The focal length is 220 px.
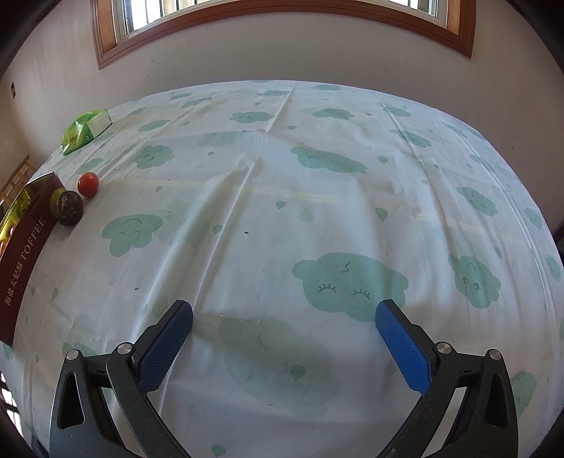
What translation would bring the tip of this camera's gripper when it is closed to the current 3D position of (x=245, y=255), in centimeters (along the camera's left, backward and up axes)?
(2.5, -0.5, 2.6)

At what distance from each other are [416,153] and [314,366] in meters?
0.257

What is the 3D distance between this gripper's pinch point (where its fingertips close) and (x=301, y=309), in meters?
0.018

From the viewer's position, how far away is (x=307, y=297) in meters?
0.118

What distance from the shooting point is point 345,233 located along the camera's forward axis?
144mm

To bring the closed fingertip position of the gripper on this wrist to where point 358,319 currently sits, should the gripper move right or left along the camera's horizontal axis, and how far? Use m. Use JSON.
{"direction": "right", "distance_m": 0.040}

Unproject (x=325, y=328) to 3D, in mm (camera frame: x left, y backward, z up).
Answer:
(-22, -107, -47)

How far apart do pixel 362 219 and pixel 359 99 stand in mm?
323

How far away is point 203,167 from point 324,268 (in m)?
0.151

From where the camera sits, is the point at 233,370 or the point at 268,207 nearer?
the point at 233,370

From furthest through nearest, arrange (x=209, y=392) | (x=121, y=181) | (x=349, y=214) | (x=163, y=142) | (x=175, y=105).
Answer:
(x=175, y=105) > (x=163, y=142) > (x=121, y=181) > (x=349, y=214) > (x=209, y=392)

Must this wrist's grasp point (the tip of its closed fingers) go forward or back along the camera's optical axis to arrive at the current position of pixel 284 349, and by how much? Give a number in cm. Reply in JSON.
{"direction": "back", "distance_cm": 2.9}

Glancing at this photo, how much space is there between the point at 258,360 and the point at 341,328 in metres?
0.046

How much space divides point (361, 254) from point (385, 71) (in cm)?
70.3

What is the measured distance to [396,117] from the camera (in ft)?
0.950

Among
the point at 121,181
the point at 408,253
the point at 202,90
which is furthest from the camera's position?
the point at 202,90

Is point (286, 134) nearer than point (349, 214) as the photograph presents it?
No

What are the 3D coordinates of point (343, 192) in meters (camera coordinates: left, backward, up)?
(-0.049, -0.168, 0.038)

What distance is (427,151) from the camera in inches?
8.81

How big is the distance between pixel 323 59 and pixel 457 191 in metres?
0.611

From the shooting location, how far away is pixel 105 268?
0.127 meters

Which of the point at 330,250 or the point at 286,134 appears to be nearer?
the point at 330,250

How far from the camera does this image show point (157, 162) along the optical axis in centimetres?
21.0

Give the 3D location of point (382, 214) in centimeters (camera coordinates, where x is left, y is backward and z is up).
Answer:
(-7.7, -15.5, 1.9)

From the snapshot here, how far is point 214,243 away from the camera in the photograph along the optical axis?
14.0 centimetres

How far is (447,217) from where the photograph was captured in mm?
153

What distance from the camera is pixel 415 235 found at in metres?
0.142
